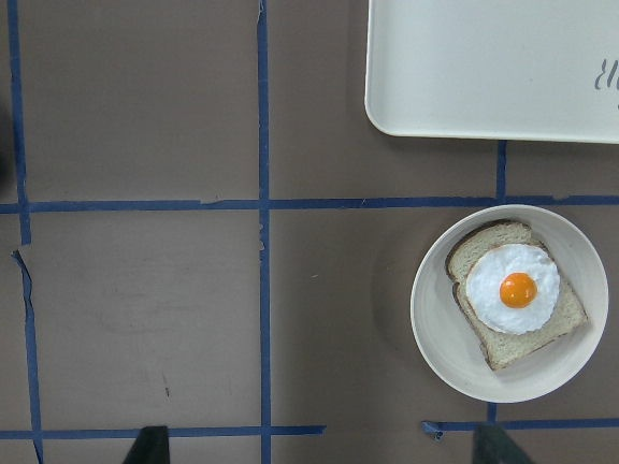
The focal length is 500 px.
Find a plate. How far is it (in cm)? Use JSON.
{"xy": [443, 333], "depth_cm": 51.5}
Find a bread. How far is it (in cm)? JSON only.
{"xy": [503, 348], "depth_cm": 50.5}
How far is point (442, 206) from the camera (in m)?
0.508
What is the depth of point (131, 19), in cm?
48.5
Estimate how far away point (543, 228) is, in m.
0.498
